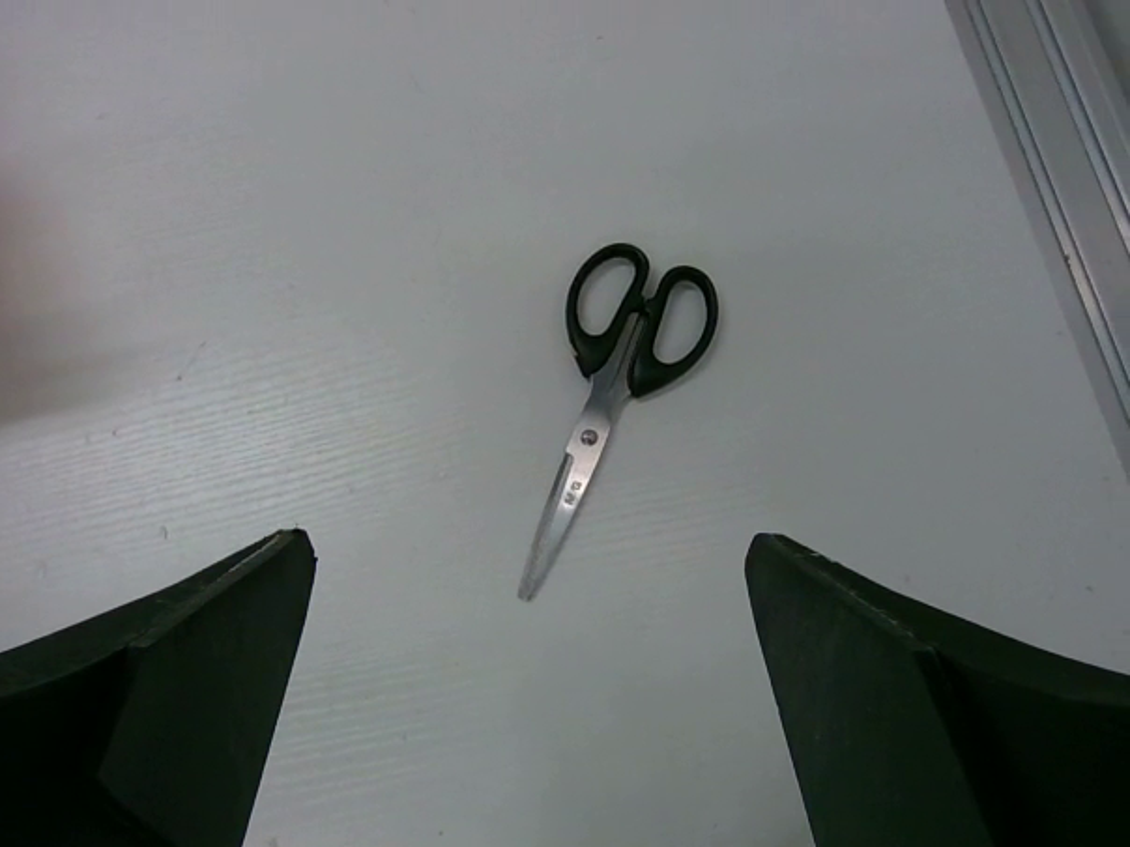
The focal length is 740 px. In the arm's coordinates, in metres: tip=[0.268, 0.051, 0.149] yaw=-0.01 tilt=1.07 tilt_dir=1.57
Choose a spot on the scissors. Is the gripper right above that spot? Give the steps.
Scissors: pixel (620, 365)
Going straight down, the gripper lands at: (538, 578)
Error right in the image ≈ 0.036 m
Error up in the image ≈ 0.088 m
Image right, in the arm's axes = (cos(yaw), sin(yaw)) = (cos(-0.01), sin(-0.01)) = (1.000, -0.010)
Image up, in the arm's axes = (-sin(yaw), cos(yaw)) = (0.010, 1.000)
Move = error right × image right + error up × image up = 0.036 × (1.000, -0.010) + 0.088 × (0.010, 1.000) = (0.037, 0.088) m
New position = tip + move = (0.268, 0.051) + (0.037, 0.088) = (0.305, 0.139) m
Distance to move = √(0.037² + 0.088²) = 0.095 m
Lined up (within 0.02 m)? 0.095 ≥ 0.02, so no
